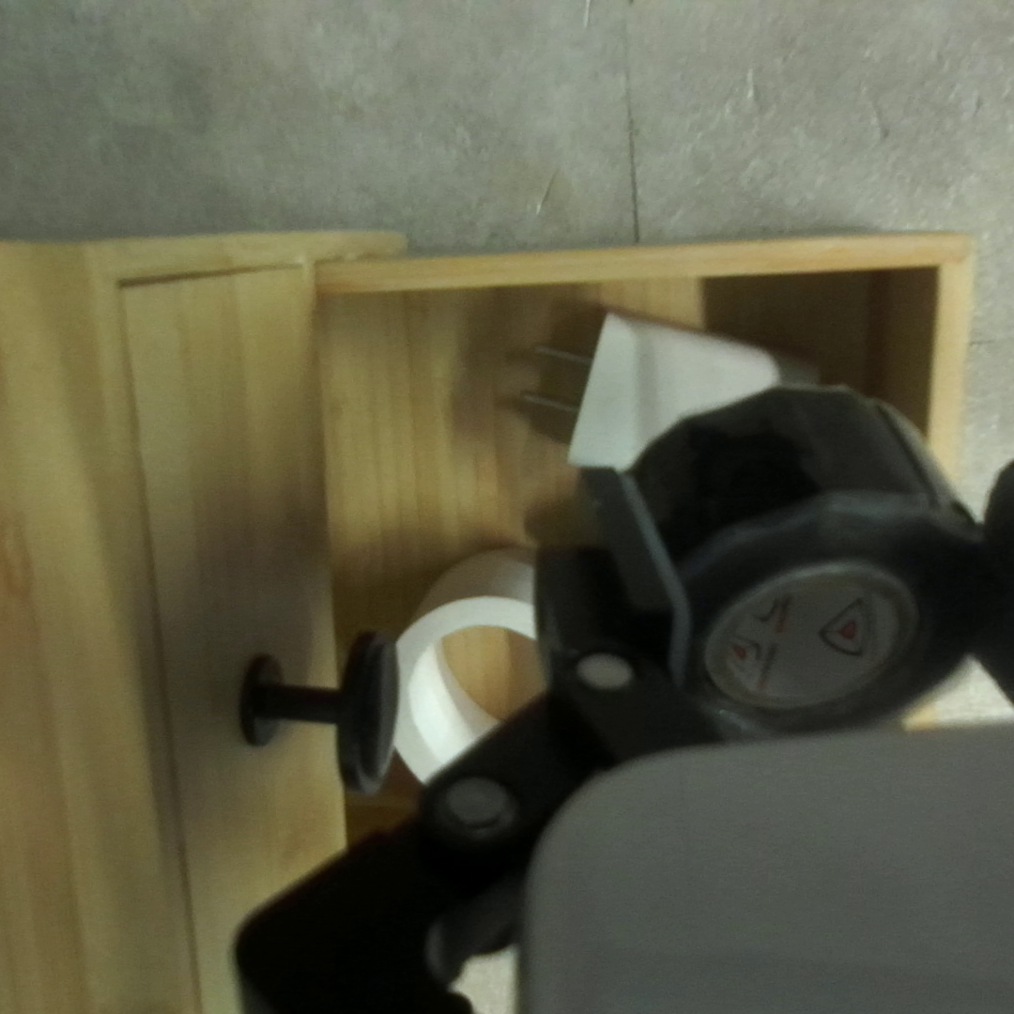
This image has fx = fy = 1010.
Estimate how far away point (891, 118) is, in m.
0.252
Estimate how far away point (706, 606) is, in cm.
13.8
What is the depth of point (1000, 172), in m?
0.249
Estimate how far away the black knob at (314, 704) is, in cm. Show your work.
True size: about 2.9 cm
Edge pixels: (240, 693), (397, 717)
Apparent size = sqrt((397 - 240)^2 + (717 - 693)^2) = 159 px
Depth = focal length * true size / apparent size = 1010 * 2.9 / 159 = 18.4 cm
